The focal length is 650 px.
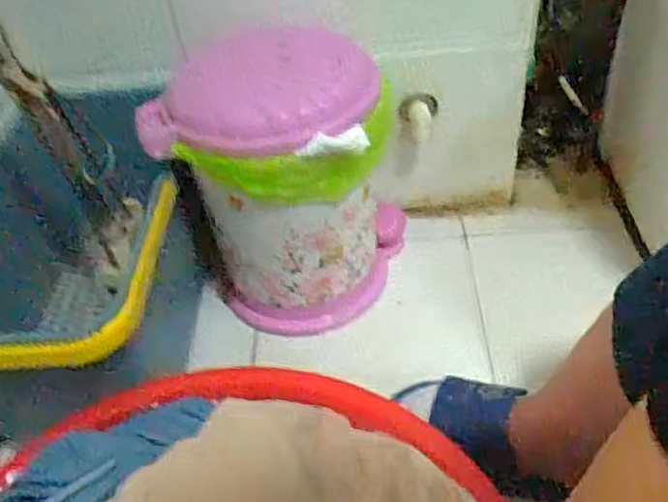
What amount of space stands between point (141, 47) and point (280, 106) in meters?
0.223

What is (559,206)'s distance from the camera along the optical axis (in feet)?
3.347

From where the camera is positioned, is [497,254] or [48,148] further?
[497,254]

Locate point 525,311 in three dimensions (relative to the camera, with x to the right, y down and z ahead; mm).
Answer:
(286, 90, 973)

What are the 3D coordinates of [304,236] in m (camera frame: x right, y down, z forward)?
(-0.034, -0.016, 0.757)

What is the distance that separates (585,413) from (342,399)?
8.55 inches

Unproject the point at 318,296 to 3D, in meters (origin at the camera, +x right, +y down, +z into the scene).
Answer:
(-0.019, 0.058, 0.839)

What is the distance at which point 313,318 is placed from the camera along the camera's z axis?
2.843 ft

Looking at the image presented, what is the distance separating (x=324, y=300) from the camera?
85.3 cm

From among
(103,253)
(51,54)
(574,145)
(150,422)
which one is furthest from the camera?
(574,145)

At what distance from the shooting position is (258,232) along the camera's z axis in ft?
2.461

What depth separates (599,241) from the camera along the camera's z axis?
3.340 feet

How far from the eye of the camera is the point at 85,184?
0.714 metres

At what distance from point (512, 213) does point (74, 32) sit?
26.22 inches

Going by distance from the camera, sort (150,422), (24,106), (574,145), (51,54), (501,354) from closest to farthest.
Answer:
(150,422), (24,106), (51,54), (501,354), (574,145)

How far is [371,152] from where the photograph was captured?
702 millimetres

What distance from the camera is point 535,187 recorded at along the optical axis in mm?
1018

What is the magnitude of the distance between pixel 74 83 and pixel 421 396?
627 millimetres

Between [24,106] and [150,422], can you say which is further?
[24,106]

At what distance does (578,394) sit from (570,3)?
576 millimetres

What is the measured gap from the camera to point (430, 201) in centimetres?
100.9

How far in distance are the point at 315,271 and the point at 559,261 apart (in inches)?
16.50

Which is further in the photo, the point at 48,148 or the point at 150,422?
the point at 48,148
